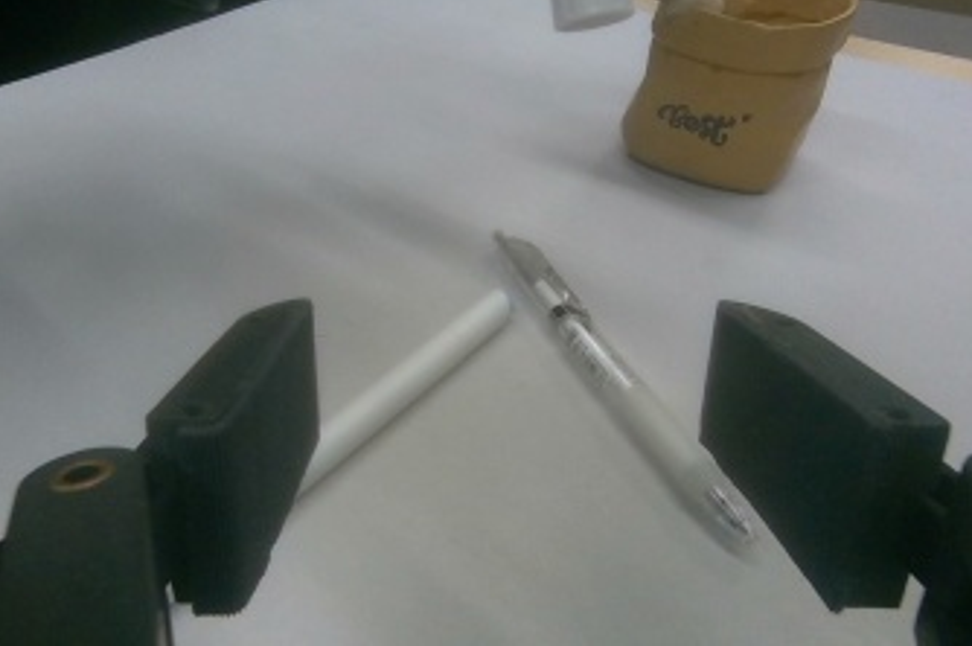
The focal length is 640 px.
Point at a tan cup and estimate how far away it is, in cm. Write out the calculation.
Location: (723, 112)
Edges: (652, 47), (819, 98)
Span in the image = √((819 - 652)² + (98 - 47)²) = 175 px
True span ≈ 7.2 cm
Depth = focal length · true span / span in the image = 640 · 7.2 / 175 = 26.3 cm
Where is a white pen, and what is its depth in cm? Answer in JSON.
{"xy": [673, 452], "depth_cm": 18.8}
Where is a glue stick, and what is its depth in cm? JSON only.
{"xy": [589, 1], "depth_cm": 19.3}
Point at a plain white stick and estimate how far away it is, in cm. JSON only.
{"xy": [420, 371], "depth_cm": 20.8}
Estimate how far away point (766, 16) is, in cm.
28.8
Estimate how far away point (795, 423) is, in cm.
8.0
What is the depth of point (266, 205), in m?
0.298
